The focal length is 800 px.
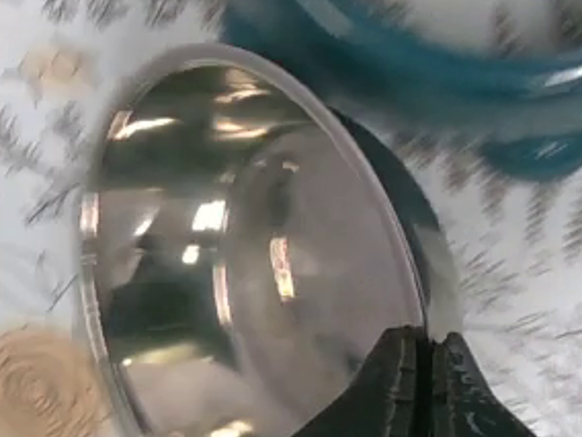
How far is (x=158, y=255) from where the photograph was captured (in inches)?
7.12

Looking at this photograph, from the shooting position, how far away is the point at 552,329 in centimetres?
22.4

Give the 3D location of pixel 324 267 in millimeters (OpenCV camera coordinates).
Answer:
(7, 10, 163)

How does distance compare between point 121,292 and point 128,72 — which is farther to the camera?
point 128,72

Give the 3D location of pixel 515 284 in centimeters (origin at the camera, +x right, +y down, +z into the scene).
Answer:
(6.5, 1.9, 22.4)

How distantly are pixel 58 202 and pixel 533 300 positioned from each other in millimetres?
137

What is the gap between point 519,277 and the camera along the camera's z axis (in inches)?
8.82

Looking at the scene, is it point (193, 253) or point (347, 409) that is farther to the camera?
point (193, 253)

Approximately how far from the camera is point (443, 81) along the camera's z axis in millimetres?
168

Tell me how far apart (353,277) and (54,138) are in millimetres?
113

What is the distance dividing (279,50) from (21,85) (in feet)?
0.28

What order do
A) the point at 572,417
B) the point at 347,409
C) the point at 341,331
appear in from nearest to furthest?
the point at 347,409
the point at 341,331
the point at 572,417

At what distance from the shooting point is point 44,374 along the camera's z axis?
240 mm

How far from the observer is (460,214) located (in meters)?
0.22

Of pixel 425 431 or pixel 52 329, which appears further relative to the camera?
pixel 52 329

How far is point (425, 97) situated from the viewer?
17.4cm

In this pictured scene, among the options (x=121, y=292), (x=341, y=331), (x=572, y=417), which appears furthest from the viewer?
(x=572, y=417)

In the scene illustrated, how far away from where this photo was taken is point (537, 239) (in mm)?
223

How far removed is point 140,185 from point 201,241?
1.7 centimetres

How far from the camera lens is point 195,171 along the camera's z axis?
0.569ft

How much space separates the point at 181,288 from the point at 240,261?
1.6 cm

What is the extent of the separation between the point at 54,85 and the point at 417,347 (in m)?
0.14

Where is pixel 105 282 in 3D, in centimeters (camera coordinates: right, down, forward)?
(-3.9, 1.4, 18.3)
